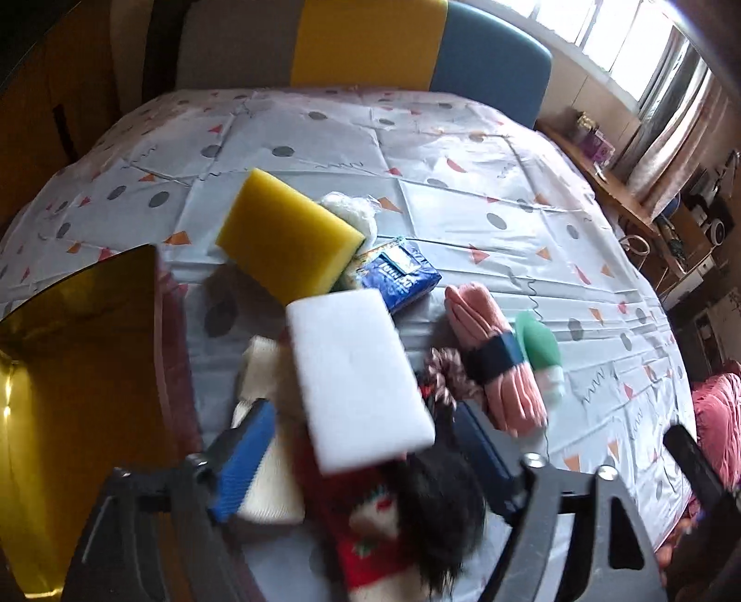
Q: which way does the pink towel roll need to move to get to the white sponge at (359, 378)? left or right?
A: Left
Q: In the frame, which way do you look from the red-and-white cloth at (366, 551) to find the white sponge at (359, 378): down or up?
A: Up
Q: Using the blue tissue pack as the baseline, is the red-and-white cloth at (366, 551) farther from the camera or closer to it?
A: Closer
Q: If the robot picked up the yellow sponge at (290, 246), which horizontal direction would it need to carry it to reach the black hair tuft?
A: Right
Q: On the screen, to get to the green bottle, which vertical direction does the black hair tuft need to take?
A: Up
